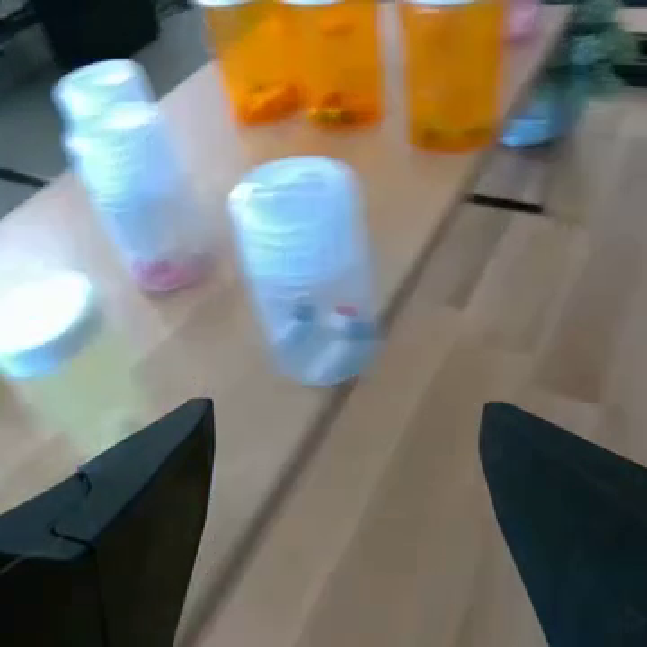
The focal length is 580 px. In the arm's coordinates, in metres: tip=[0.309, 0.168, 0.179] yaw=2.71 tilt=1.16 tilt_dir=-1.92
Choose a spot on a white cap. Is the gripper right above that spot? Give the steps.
White cap: at (36, 324)
Going straight down, the gripper lands: below the picture
Error right in the picture ≈ -0.067 m
Error up in the picture ≈ 0.026 m
Picture right, in the arm's axes = (cos(yaw), sin(yaw)) = (cos(2.71), sin(2.71)) = (-0.908, 0.418)
Picture up, in the arm's axes = (-sin(yaw), cos(yaw)) = (-0.418, -0.908)
Move = error right × picture right + error up × picture up = -0.067 × (-0.908, 0.418) + 0.026 × (-0.418, -0.908) = (0.050, -0.052) m
Goal = tip + move = (0.309, 0.168) + (0.050, -0.052) = (0.359, 0.116) m
Length of the move = √(0.050² + (-0.052)²) = 0.072 m
Lined up (within 0.02 m)? 0.072 ≥ 0.02, so no
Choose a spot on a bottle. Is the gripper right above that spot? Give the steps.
Bottle: at (295, 198)
Going straight down, the gripper lands: below the picture
Error right in the picture ≈ -0.011 m
Error up in the picture ≈ 0.062 m
Picture right, in the arm's axes = (cos(yaw), sin(yaw)) = (cos(2.71), sin(2.71)) = (-0.908, 0.418)
Picture up, in the arm's axes = (-sin(yaw), cos(yaw)) = (-0.418, -0.908)
Move = error right × picture right + error up × picture up = -0.011 × (-0.908, 0.418) + 0.062 × (-0.418, -0.908) = (-0.016, -0.061) m
Goal = tip + move = (0.309, 0.168) + (-0.016, -0.061) = (0.293, 0.107) m
Length of the move = √((-0.016)² + (-0.061)²) = 0.063 m
Lined up (within 0.02 m)? 0.063 ≥ 0.02, so no
